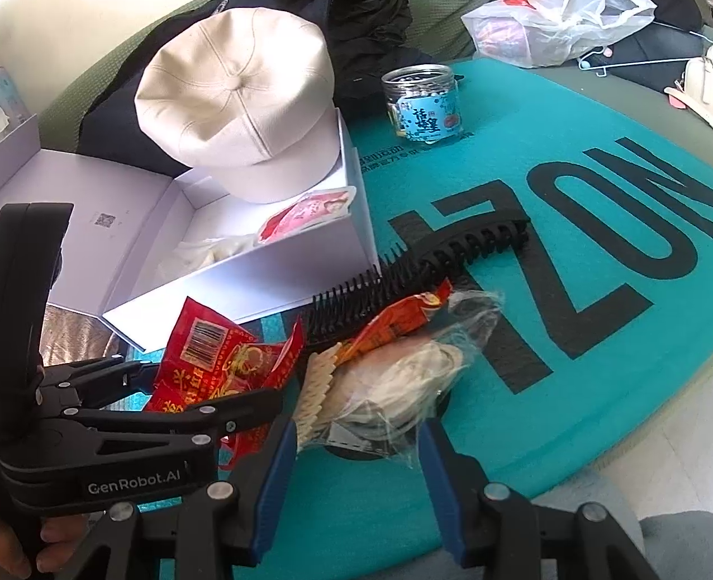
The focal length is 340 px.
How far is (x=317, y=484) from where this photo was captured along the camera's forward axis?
0.155 meters

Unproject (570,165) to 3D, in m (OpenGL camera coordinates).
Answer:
(0.205, 0.128, -0.270)

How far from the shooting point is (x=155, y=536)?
54 millimetres

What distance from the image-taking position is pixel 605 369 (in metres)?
0.146

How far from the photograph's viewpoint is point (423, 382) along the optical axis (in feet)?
0.488

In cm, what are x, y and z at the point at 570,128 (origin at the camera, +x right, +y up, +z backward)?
(24.8, 20.0, -31.5)

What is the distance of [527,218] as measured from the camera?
0.704 ft

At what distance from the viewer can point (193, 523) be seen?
56 millimetres

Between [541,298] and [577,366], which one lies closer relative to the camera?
[577,366]

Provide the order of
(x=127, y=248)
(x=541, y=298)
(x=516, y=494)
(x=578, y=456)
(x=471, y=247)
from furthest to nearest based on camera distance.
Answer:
1. (x=127, y=248)
2. (x=471, y=247)
3. (x=541, y=298)
4. (x=578, y=456)
5. (x=516, y=494)

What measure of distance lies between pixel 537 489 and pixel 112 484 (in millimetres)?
161

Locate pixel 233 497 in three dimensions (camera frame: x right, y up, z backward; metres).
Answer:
(-0.030, -0.048, -0.067)

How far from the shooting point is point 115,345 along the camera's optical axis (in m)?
0.297

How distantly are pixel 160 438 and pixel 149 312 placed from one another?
170 mm

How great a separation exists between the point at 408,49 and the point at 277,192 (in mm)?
348

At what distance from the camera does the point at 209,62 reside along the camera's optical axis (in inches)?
12.23

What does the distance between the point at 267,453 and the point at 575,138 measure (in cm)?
40.5

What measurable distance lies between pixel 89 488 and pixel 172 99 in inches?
14.56

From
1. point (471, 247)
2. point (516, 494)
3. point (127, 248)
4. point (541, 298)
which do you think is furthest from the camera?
point (127, 248)

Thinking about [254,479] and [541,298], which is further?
[541,298]

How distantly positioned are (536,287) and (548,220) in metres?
0.073

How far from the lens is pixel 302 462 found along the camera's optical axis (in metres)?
0.165

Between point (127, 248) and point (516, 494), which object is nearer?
point (516, 494)
